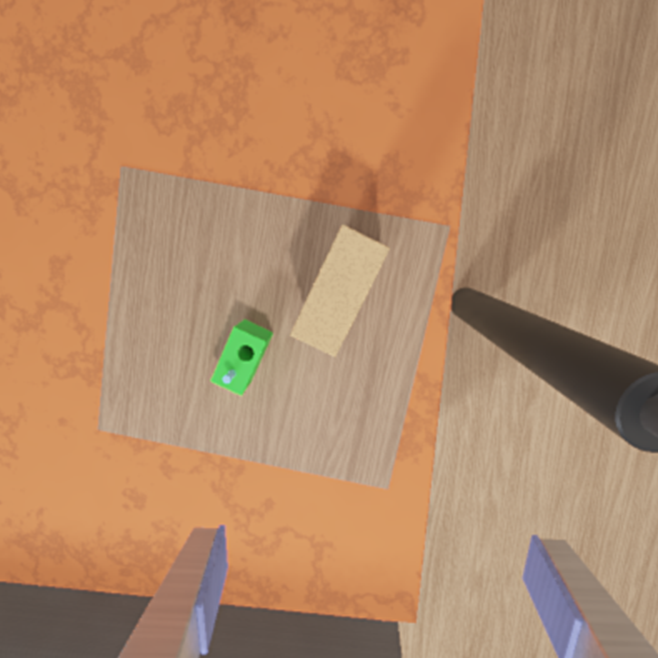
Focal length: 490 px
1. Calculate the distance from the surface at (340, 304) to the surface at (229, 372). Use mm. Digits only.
159
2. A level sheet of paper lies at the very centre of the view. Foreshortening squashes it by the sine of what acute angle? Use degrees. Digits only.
80
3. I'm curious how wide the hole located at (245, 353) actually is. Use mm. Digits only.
18
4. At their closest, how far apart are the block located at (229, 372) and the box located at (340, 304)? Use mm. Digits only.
43
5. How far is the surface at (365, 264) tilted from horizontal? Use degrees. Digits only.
0
